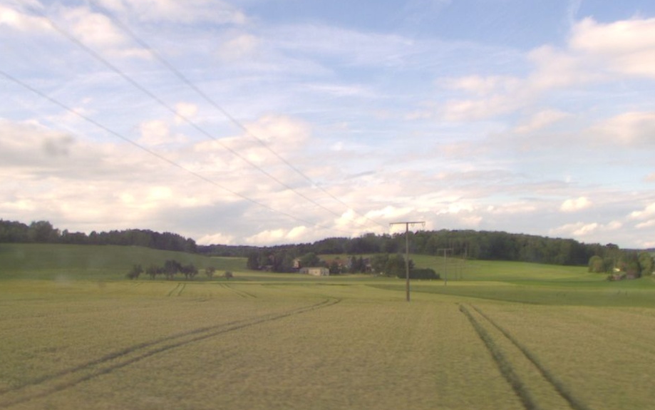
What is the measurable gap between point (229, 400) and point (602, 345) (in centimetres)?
3254

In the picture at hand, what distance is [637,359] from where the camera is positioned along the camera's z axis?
139ft

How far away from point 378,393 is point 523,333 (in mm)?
31575

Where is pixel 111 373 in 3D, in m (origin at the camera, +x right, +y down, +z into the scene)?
(-10.34, 7.70, 31.95)

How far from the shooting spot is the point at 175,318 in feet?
213

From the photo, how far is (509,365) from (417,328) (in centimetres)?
1946

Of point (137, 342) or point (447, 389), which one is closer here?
point (447, 389)

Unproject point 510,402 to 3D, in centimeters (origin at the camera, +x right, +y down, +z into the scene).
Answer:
(698, 734, 2764)

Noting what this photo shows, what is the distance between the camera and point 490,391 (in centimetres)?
2957

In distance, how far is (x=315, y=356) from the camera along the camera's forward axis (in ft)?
129

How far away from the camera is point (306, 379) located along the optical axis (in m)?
31.6

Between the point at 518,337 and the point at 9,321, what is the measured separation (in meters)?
39.6

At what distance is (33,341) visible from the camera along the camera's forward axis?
41.8 metres

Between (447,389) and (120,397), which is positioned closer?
(120,397)

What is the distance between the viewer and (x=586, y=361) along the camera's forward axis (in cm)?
4036

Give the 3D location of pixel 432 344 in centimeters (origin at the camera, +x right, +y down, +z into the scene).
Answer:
(653, 856, 4528)

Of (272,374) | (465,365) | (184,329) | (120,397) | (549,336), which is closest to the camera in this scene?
(120,397)

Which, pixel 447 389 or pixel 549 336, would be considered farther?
pixel 549 336

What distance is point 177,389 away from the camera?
28355mm

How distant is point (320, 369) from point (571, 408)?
12.1 metres

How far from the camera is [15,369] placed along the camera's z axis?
32209 mm

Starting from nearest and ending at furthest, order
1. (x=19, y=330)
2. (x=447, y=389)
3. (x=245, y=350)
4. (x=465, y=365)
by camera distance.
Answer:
(x=447, y=389)
(x=465, y=365)
(x=245, y=350)
(x=19, y=330)

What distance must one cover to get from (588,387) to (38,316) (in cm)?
4623
